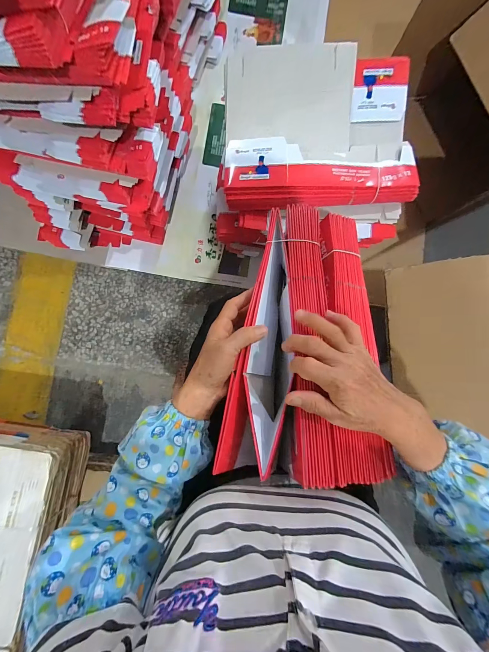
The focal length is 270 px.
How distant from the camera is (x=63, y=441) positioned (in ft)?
1.923

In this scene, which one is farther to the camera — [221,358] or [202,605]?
[221,358]

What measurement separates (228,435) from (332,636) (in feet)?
0.572

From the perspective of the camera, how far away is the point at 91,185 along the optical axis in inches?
20.98

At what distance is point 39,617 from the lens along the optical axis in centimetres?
22.9

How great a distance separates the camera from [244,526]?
0.855 feet

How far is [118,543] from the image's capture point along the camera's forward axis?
0.270m

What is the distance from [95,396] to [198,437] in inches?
21.61

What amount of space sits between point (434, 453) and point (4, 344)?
96.8 cm

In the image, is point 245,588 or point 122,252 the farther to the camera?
point 122,252

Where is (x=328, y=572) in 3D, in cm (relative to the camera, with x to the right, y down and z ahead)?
(6.7, 19.8, 21.7)

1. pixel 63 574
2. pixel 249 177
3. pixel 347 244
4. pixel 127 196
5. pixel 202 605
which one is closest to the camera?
pixel 202 605

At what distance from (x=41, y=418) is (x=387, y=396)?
34.07 inches

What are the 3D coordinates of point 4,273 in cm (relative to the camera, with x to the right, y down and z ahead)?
(-67.3, -14.8, 76.0)

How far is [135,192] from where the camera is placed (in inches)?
21.95

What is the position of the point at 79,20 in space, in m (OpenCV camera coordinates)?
(-0.224, -0.414, 0.368)

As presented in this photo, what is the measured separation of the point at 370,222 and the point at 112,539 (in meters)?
0.625

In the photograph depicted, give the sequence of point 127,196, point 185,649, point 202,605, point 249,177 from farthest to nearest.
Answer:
point 127,196
point 249,177
point 202,605
point 185,649

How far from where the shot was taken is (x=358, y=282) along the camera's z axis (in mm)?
372

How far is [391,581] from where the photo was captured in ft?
0.716

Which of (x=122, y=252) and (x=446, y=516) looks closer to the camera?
(x=446, y=516)

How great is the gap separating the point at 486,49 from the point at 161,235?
0.927 m

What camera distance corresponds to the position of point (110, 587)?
241 mm
